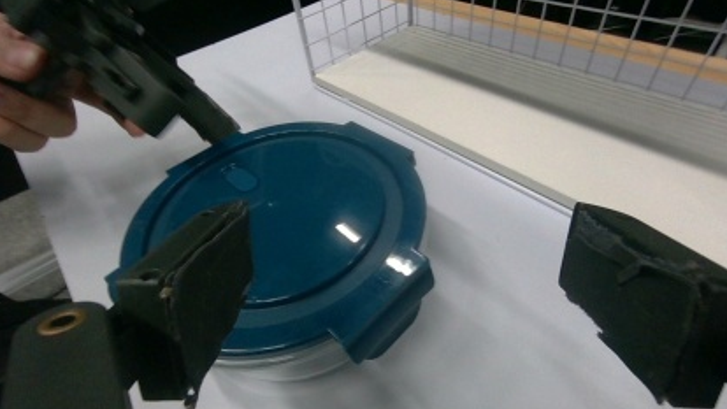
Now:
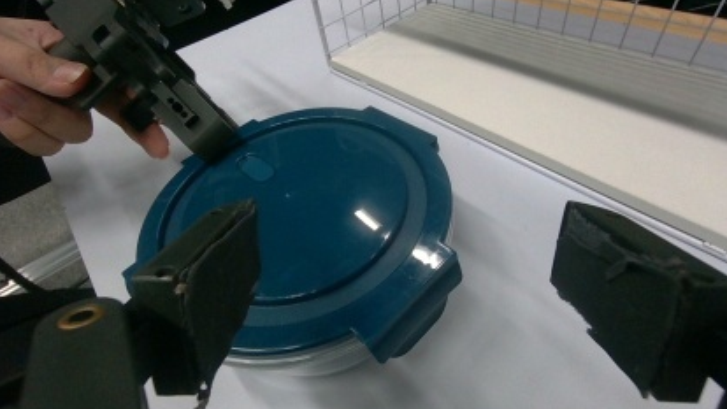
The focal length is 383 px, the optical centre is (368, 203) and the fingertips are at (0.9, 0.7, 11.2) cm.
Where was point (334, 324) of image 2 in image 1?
[313, 325]
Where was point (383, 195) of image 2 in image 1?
[362, 206]
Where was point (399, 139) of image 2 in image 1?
[378, 153]
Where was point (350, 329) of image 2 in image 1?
[327, 330]
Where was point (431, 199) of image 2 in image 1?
[406, 209]
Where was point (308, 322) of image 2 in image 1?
[287, 323]
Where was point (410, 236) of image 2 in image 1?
[386, 243]
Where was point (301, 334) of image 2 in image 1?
[280, 335]
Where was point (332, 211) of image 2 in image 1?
[313, 220]
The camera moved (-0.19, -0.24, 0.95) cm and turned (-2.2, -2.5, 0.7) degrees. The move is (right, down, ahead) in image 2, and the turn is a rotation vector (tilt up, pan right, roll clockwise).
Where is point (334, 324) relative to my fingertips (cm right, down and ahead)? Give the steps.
Same point in image 1: (313, 325)
Lens distortion: small
Corrected for the turn = (313, 325) rotated by (2.2, 2.5, -0.7) degrees = (332, 309)
Disparity in y = 309 − 324 = -15 px
Pixels from centre = 309 − 203 = 106 px
Depth = (focal length × move down − pixels from centre × move ahead) ÷ disparity = (383 × (-0.24) − 106 × 0.95) ÷ (-15) = (-91.92 − 100.7) ÷ (-15) = -192.62 ÷ (-15) = 12.8 cm
Right of the camera = (x − centre x) × depth ÷ focal length = (334 − 368) × 12.8 ÷ 383 = -1.1 cm
Down from the camera = (y − centre y) × depth ÷ focal length = (324 − 203) × 12.8 ÷ 383 = 4.0 cm
Offset = (right, down, depth) − fingertips = (-1.1, 4.0, 12.8) − (0.9, 0.7, 11.2) = (-2.0, 3.3, 1.6) cm
Between the fingers? no
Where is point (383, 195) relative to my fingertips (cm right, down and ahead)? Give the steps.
Same point in image 1: (362, 206)
Lens distortion: small
Corrected for the turn = (362, 206) rotated by (2.2, 2.5, -0.7) degrees = (379, 191)
Disparity in x = 379 − 383 = -4 px, too small to triangulate
Depth ≈ 17.0 cm
Right of the camera = (x − centre x) × depth ÷ focal length = (383 − 368) × 17.0 ÷ 383 = 0.7 cm
Down from the camera = (y − centre y) × depth ÷ focal length = (195 − 203) × 17.0 ÷ 383 = -0.4 cm
Offset = (right, down, depth) − fingertips = (0.7, -0.4, 17.0) − (0.9, 0.7, 11.2) = (-0.2, -1.1, 5.8) cm
Between the fingers? no
